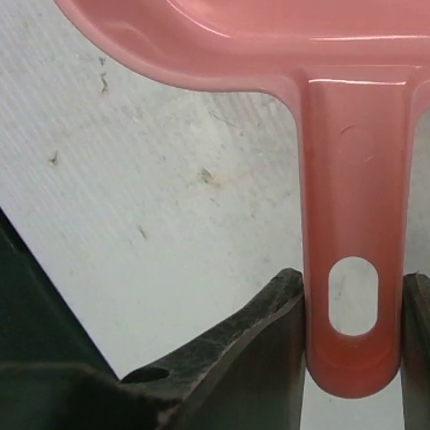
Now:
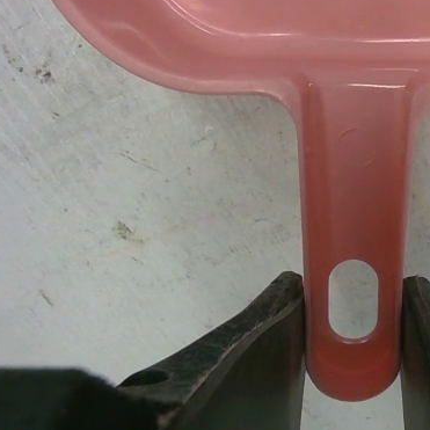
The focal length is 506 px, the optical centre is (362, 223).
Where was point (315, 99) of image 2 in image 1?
moved
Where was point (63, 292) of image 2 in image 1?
[155, 227]
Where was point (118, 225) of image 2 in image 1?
[202, 171]
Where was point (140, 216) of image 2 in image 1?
[220, 163]
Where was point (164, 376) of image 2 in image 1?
on the gripper
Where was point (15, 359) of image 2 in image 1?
[113, 286]
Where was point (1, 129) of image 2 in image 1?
[125, 93]
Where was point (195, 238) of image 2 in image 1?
[260, 182]
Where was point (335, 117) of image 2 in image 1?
moved
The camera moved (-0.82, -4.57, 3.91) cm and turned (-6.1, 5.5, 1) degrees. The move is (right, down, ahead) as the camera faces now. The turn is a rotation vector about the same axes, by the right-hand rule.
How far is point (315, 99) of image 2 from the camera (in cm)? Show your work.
Same point in image 1: it moved, so can't triangulate
Depth ≈ 11.1 cm
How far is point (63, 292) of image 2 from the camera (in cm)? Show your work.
Same point in image 1: (155, 227)
Lens distortion: small
With the camera's turn undone = (155, 227) rotated by (6.1, -5.5, -1) degrees = (94, 176)
Parallax in y = 176 - 292 = -116 px
Pixels from centre = 176 - 223 = -47 px
Depth = (focal length * move down - pixels from centre * move ahead) / parallax = (506 * (-4.57) - (-47) * 3.91) / (-116) = (-2312.42 - (-183.77)) / (-116) = -2128.65 / (-116) = 18.4 cm
